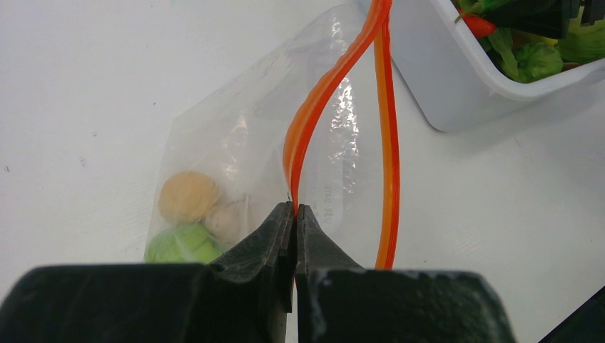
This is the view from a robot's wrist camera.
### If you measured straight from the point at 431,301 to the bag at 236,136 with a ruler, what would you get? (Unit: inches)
Around 14.6 in.

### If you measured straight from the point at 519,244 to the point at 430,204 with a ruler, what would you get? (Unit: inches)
Around 5.1 in.

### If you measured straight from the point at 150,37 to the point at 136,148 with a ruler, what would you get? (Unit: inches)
Around 6.3 in.

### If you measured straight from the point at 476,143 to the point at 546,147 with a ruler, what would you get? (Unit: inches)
Around 4.6 in.

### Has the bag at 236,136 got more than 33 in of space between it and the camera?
No.

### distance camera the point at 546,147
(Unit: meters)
Around 0.457 m.

